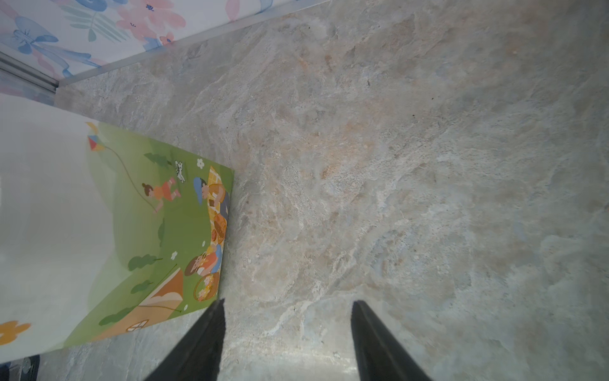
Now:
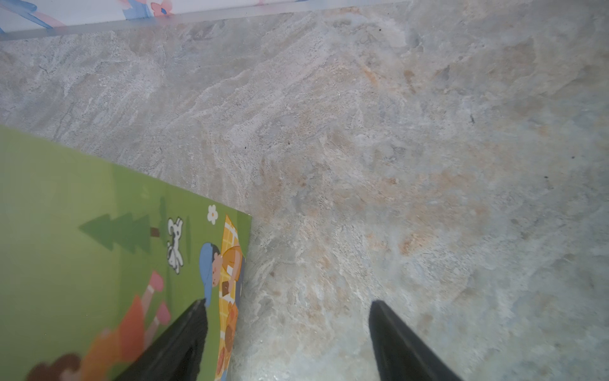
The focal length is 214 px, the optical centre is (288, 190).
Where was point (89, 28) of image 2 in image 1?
[124, 62]
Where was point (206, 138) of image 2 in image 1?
[203, 125]
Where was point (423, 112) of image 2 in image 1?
[337, 84]
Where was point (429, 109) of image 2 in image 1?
[341, 80]
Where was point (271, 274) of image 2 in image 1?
[247, 202]
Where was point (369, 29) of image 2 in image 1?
[301, 28]
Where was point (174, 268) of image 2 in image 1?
[180, 180]
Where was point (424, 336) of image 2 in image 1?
[334, 224]
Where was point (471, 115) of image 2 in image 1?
[368, 80]
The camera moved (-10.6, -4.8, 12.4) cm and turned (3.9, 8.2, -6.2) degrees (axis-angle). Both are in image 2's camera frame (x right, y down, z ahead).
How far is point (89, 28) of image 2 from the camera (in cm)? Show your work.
In image 1: (124, 62)
Lens distortion: small, but non-square pixels can throw off triangulation
Depth by eye: about 35.8 cm
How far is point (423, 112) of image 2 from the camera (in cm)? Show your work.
In image 1: (337, 84)
Lens distortion: small, but non-square pixels can throw off triangulation
Depth by eye: about 23.5 cm
